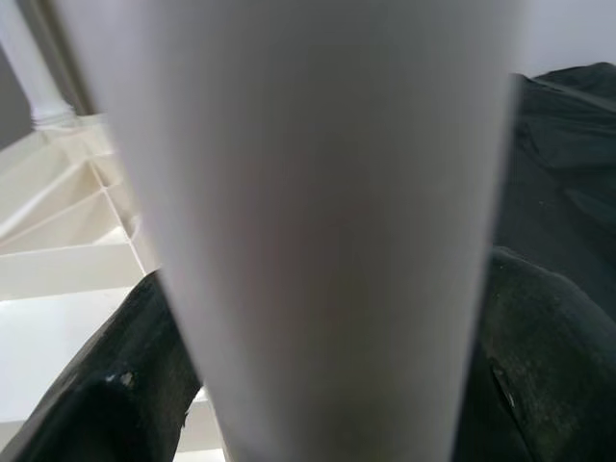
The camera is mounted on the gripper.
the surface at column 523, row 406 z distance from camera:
6.8 centimetres
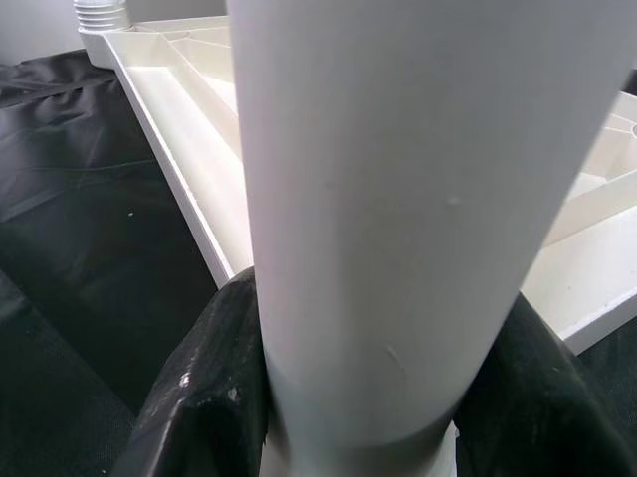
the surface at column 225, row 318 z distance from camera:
6.4 centimetres
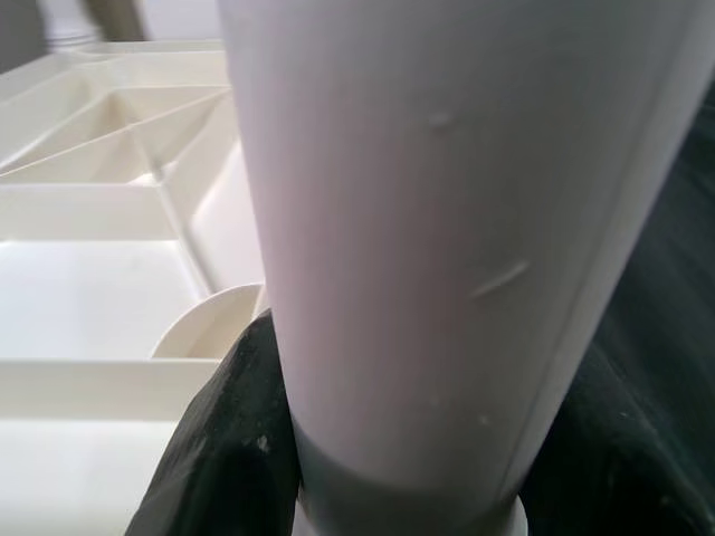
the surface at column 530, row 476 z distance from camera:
6.2 centimetres
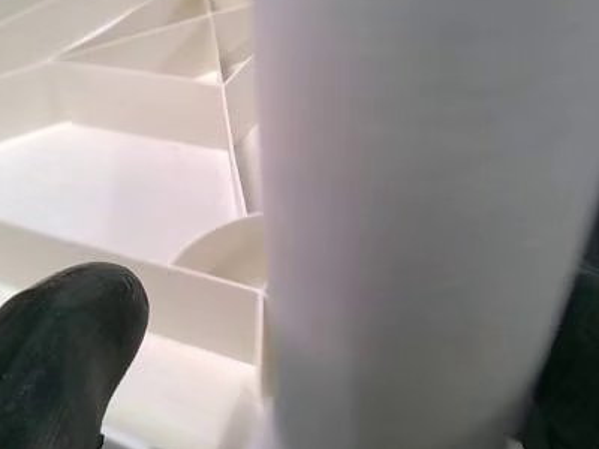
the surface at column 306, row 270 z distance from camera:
6.9 centimetres
